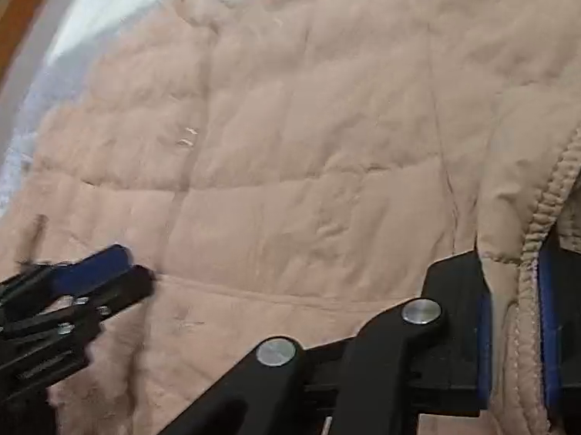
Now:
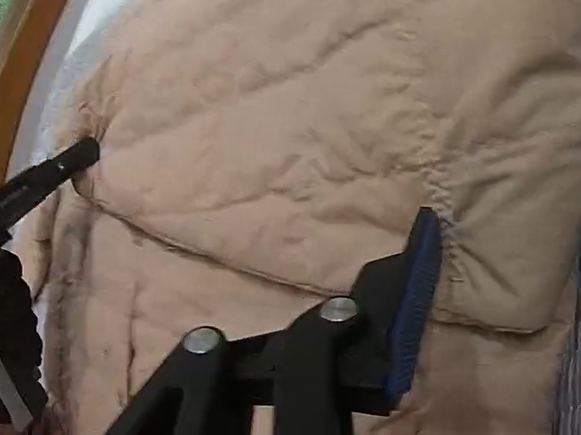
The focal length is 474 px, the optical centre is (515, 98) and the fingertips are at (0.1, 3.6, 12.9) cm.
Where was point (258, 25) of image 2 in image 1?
[269, 114]
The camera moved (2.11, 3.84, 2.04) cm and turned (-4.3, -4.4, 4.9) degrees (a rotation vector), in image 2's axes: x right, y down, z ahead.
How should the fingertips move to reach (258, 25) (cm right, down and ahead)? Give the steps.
Same point in image 1: (269, 114)
Lens distortion: too large to triangulate
Depth by eye ≈ 20.2 cm
Right of the camera ≈ -12.3 cm
Down from the camera ≈ -3.5 cm
From the fingertips = (right, down, depth) − fingertips = (-12.3, -3.5, 20.2) − (0.1, 3.6, 12.9) = (-12.4, -7.1, 7.3) cm
Between the fingers? no
